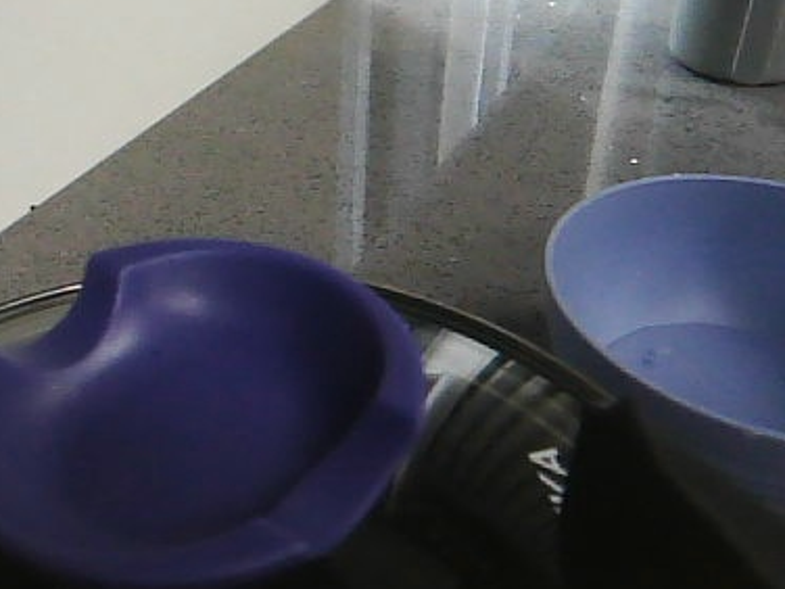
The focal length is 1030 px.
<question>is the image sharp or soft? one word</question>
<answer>Soft</answer>
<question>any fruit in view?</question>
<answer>No, none visible.</answer>
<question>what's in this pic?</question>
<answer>A purple dish-like object resting over a glass lid, with a light blue bowl beside it and a metallic object at the back of a speckled grey counter.</answer>
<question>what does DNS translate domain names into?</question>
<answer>IP addresses</answer>
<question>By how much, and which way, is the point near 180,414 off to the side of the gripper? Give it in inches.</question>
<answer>The side offset from the fingertips to the point near 180,414 works out to 0.4 inches to the left.</answer>
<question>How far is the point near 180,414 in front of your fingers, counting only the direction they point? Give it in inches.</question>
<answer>The forward distance from the fingertips along the approach axis to the point near 180,414 is 0.7 inches.</answer>
